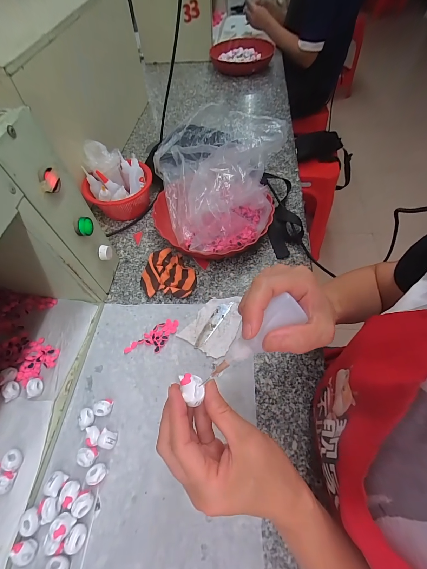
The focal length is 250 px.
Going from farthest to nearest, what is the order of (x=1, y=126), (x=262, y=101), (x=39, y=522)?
(x=262, y=101) → (x=39, y=522) → (x=1, y=126)

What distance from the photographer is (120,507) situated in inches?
12.20

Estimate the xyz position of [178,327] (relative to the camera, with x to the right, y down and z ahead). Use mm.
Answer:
(-62, 76, 435)

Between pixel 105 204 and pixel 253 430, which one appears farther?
pixel 105 204

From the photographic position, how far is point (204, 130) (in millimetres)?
575

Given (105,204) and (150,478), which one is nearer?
(150,478)

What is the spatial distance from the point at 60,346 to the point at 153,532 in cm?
29.0

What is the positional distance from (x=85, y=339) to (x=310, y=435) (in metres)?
0.38

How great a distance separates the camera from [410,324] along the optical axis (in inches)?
8.43

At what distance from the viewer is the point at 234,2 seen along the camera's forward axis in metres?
1.38

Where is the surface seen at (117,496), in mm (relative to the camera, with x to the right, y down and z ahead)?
(-126, 279, 315)

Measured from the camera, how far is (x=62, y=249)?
1.131ft

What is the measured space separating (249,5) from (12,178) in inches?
53.78

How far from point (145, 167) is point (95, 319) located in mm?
361

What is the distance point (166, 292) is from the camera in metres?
0.47

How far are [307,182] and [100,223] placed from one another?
855 millimetres

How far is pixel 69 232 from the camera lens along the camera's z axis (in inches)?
14.10

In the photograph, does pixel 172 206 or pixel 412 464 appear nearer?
pixel 412 464

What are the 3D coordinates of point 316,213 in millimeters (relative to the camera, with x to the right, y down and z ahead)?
(470, -322, 1165)

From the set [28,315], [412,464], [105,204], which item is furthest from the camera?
[105,204]

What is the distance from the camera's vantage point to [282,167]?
0.67 meters

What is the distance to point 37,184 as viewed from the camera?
293mm

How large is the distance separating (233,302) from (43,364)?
32.8 cm
